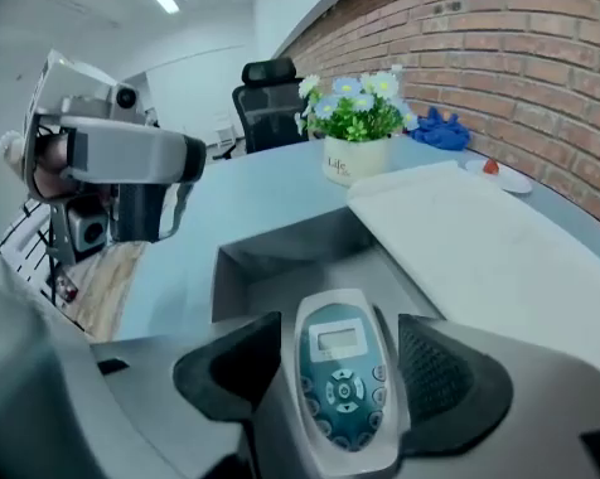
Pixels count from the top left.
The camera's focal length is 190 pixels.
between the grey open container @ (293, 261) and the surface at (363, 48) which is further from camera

the surface at (363, 48)

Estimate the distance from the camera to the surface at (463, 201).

approx. 117 mm

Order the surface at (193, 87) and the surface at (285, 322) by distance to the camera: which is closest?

the surface at (285, 322)

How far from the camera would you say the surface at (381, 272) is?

approx. 164 mm

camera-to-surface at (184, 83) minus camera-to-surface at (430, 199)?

approx. 2866 mm

